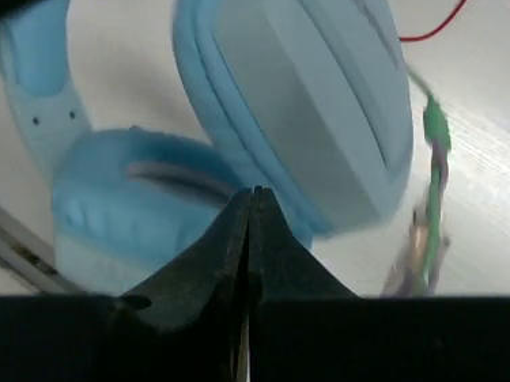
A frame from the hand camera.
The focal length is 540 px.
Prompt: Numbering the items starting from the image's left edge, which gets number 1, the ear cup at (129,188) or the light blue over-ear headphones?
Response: The ear cup

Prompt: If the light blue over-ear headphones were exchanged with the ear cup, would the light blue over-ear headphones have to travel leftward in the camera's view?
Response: Yes

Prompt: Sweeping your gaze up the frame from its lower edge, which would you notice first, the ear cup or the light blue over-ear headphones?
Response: The ear cup

